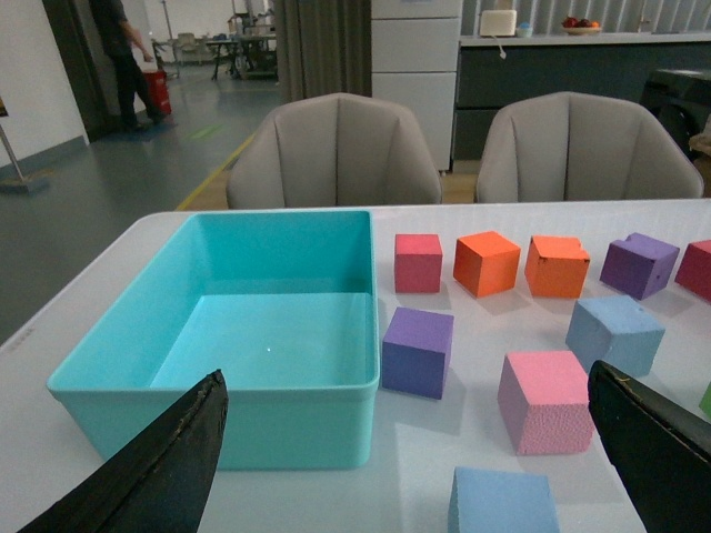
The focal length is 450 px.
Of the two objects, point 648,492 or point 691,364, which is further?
point 691,364

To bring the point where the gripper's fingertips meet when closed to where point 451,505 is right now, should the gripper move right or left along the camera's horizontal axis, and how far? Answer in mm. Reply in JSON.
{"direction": "right", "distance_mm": 57}

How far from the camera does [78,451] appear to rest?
38.6cm

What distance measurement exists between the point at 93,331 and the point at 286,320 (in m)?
0.226

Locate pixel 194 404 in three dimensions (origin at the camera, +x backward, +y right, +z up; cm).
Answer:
(-8.5, -3.1, -2.5)

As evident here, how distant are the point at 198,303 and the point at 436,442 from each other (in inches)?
13.87

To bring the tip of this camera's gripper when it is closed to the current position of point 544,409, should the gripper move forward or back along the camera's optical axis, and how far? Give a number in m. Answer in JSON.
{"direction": "forward", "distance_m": 0.236}

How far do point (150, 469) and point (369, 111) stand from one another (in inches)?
40.65

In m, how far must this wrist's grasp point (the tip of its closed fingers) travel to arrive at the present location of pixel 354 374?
0.366

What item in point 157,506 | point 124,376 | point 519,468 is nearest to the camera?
point 157,506

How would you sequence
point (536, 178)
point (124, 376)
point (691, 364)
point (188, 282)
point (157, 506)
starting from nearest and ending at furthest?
point (157, 506) → point (124, 376) → point (691, 364) → point (188, 282) → point (536, 178)

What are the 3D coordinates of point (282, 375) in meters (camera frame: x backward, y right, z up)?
(-0.459, -0.075, -0.106)

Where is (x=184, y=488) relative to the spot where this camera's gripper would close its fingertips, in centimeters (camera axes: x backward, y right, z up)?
(2.2, -4.0, -1.8)

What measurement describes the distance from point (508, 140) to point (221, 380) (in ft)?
3.374

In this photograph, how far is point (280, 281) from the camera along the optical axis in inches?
24.18

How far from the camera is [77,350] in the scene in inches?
13.36

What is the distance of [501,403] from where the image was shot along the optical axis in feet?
1.330

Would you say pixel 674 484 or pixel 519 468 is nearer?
pixel 674 484

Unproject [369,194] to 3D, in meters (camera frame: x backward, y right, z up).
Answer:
(-1.048, 0.033, 0.184)

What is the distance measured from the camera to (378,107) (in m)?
1.019

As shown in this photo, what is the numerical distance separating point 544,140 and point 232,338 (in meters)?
0.851

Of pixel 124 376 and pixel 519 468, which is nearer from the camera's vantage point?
pixel 519 468

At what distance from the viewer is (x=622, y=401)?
0.088 m

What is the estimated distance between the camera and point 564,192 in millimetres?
1058

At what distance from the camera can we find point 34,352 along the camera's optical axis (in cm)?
50.7

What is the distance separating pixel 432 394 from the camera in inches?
16.63

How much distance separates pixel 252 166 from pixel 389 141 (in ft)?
1.025
